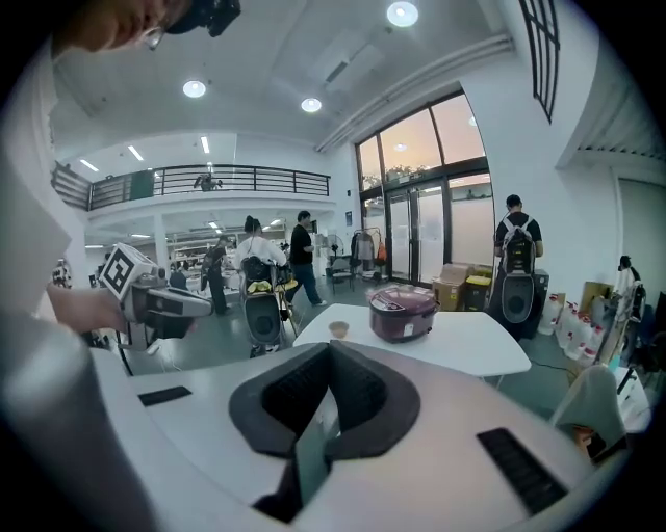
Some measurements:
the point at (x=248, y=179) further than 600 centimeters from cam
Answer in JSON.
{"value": false}
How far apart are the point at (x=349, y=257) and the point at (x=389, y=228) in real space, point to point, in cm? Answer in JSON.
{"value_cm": 140}
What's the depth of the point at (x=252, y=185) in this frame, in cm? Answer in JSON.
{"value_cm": 385}
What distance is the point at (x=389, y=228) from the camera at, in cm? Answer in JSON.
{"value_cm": 395}
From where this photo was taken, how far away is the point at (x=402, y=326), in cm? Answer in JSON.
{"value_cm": 64}
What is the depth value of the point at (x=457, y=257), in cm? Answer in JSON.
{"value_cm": 266}
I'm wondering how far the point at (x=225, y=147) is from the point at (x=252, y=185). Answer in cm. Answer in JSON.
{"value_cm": 162}
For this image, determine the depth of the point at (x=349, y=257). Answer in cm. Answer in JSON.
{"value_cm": 456}
